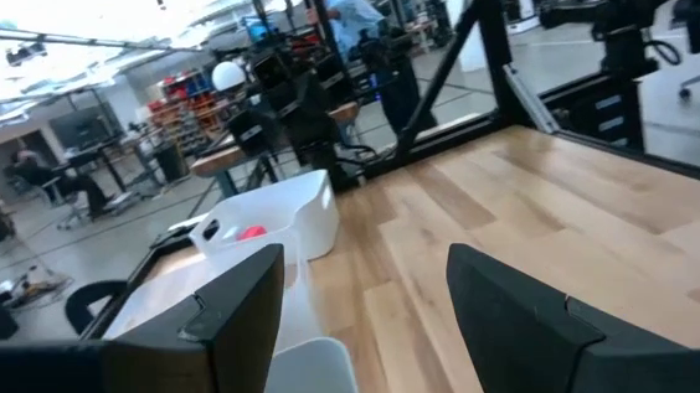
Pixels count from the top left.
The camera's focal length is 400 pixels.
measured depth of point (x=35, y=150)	4.205 metres
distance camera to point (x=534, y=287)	0.079 metres
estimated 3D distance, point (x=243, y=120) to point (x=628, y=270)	0.552 metres
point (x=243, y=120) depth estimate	0.660 metres
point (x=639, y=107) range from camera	0.740 metres
